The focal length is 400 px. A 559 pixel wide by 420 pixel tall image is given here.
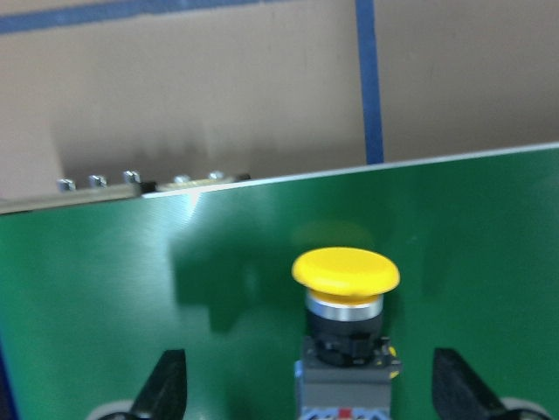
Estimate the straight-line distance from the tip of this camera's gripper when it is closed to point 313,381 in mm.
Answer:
10

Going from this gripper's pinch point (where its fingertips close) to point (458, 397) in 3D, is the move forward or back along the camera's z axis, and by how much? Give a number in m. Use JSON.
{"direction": "back", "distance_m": 0.036}

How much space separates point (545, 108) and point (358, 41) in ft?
0.37

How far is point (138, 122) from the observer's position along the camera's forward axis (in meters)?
0.23

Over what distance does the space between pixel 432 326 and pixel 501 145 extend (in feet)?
0.39

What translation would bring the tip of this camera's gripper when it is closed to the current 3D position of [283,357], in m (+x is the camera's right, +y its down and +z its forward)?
(-0.012, 0.008, 0.022)

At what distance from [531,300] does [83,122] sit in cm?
24.7

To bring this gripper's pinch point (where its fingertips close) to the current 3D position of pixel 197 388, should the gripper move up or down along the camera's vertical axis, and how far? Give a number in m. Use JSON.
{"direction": "down", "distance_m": 0.023}

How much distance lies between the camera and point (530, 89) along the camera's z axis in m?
0.23

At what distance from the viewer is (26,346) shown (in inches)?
7.18

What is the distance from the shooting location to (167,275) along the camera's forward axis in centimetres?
17.6

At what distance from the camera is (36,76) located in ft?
0.75

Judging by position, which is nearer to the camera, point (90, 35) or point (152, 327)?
point (152, 327)

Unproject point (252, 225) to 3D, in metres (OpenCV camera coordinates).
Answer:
(-0.012, 0.006, 0.172)

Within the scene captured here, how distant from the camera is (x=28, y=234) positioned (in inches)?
6.80

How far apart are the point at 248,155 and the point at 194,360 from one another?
0.373 feet

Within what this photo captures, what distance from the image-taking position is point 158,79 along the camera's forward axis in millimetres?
229

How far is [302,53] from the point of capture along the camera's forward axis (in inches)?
8.89

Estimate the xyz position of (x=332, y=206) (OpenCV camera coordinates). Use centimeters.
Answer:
(2.1, -0.2, 17.1)

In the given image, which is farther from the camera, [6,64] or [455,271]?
[6,64]

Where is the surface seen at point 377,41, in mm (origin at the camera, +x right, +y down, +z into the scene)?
(53, -94, 225)

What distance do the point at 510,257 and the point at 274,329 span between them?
107 millimetres

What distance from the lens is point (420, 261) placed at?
17.5cm

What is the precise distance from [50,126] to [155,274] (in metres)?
0.12

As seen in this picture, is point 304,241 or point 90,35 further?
point 90,35
